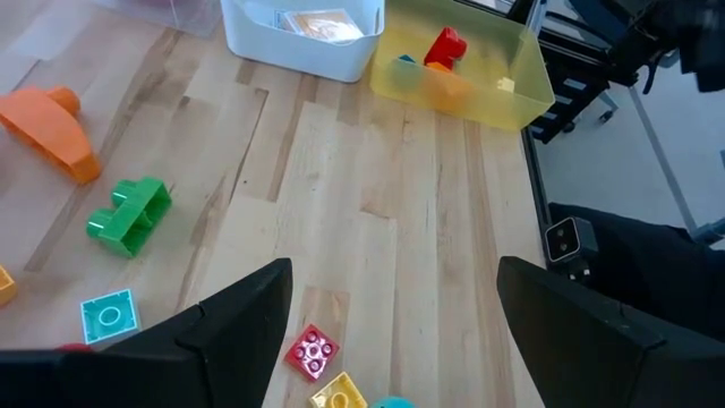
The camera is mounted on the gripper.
Prompt: For my lab report, what is the width of the red block seen at (313, 350) in metres? Leave out the unit.
Response: 0.032

Prompt: i need the depth for the red block seen at (313, 350)
Answer in metres. Leave out the unit.
Response: 0.297

Prompt: Camera-to-small blue square plastic block seen at (109, 315) range in metres? Leave out the unit.
Response: 0.267

